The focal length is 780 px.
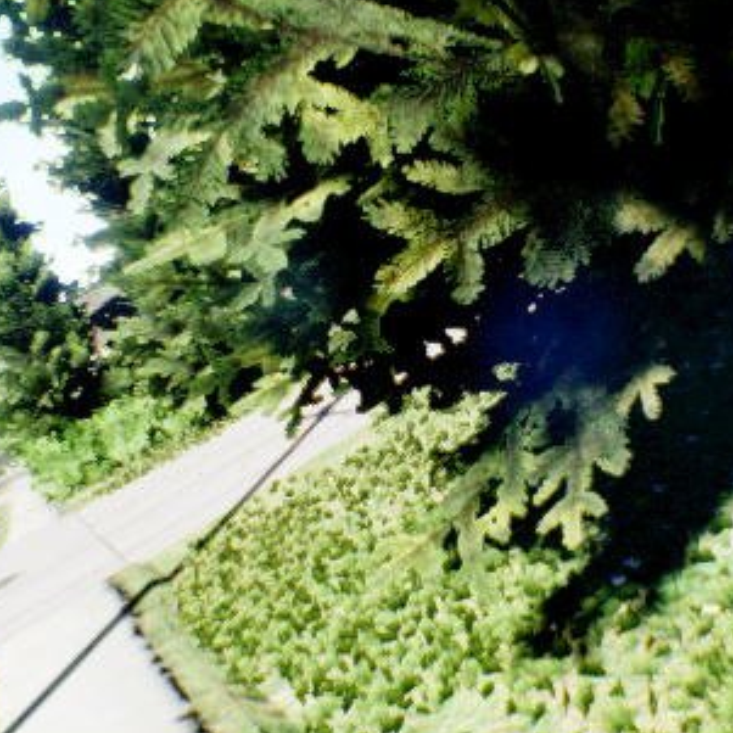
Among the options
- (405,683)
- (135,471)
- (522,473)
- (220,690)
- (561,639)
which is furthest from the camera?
(135,471)

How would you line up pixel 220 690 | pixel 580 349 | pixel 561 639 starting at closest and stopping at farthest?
pixel 580 349
pixel 561 639
pixel 220 690

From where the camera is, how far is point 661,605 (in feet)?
10.8

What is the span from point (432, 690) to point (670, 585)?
3.80ft

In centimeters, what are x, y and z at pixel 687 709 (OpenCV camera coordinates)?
(112, 118, 273)

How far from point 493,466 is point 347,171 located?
1129mm

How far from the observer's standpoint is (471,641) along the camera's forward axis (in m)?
3.86

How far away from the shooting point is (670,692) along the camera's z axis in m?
2.76

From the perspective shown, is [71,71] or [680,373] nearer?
[71,71]

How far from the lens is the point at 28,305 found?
2636 centimetres

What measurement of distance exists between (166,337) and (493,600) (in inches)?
809

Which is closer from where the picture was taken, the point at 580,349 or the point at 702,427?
the point at 580,349

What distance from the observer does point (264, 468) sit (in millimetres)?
11631

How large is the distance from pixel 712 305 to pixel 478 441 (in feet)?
11.9

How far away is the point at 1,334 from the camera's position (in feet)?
86.3

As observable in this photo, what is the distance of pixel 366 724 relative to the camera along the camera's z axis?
369 centimetres

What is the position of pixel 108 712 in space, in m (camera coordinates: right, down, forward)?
(-1.64, 2.20, 5.23)

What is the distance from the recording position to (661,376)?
8.63 ft

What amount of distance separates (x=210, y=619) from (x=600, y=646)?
364cm

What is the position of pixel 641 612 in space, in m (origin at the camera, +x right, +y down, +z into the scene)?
(1.20, 1.05, 3.41)

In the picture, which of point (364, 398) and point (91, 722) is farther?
point (91, 722)

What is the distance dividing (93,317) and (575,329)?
3133 centimetres

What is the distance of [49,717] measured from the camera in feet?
18.8
